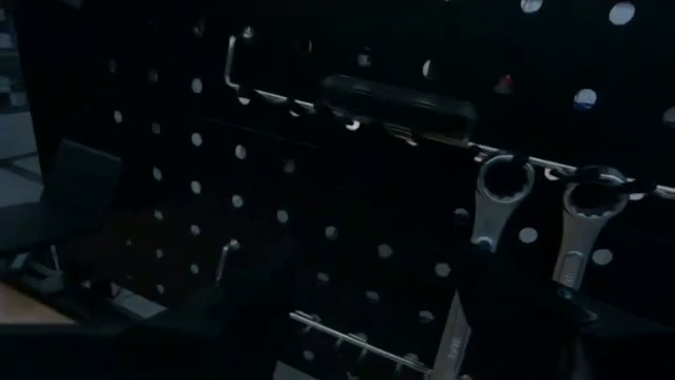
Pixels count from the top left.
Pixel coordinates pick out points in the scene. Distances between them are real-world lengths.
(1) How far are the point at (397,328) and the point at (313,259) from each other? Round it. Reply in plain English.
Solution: The distance is about 6 cm.
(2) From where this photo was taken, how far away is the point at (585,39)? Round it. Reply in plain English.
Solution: The point at (585,39) sits about 14 cm away.
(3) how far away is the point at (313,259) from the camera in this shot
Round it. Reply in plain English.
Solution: About 21 cm.
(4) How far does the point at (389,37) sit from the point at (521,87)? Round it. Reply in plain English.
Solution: I get 6 cm.
